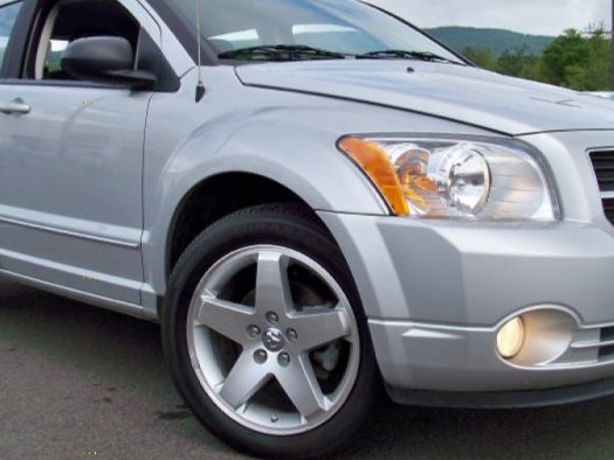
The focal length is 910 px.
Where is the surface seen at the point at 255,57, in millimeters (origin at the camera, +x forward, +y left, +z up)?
(3260, 185, 620)

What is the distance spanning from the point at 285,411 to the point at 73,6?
86.2 inches

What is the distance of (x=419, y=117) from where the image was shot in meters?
2.58

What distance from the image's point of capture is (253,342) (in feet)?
9.22

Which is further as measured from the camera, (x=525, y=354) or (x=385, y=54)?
(x=385, y=54)

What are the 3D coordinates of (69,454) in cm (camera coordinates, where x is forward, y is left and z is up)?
(288, 75, -71)

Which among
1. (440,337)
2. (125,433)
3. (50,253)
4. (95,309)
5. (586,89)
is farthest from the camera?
(586,89)

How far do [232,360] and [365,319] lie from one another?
635mm

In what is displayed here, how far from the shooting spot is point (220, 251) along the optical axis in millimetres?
2830

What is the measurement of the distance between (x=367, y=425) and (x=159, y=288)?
95 centimetres

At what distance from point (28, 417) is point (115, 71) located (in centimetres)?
126

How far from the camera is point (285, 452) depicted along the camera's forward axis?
2.73 metres

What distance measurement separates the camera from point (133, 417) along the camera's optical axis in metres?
3.23

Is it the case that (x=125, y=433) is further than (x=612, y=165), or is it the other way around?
(x=125, y=433)

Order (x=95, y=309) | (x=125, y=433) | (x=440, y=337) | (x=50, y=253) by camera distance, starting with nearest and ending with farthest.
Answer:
1. (x=440, y=337)
2. (x=125, y=433)
3. (x=50, y=253)
4. (x=95, y=309)

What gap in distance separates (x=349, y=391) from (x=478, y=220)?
24.9 inches

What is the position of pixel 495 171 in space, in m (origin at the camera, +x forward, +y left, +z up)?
(2.47, -0.51, 0.16)

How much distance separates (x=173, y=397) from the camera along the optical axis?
344cm

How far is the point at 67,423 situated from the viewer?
125 inches

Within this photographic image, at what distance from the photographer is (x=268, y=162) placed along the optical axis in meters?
2.73

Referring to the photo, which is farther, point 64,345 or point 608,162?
point 64,345

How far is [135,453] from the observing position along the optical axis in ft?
9.49

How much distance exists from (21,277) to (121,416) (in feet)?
3.35
